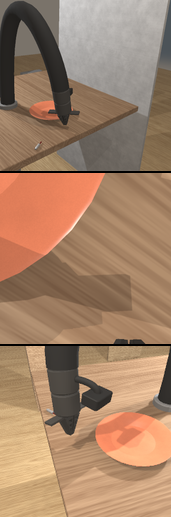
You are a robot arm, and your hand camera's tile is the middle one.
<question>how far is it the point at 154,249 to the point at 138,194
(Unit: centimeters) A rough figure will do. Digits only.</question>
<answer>4</answer>
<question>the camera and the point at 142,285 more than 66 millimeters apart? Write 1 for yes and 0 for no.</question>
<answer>1</answer>
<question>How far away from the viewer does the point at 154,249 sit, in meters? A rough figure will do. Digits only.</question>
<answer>0.13</answer>
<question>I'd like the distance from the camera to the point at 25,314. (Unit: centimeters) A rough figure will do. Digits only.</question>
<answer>13</answer>
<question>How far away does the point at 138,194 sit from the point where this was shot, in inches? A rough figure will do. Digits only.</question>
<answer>5</answer>
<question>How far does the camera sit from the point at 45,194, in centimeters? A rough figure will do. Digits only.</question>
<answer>12</answer>
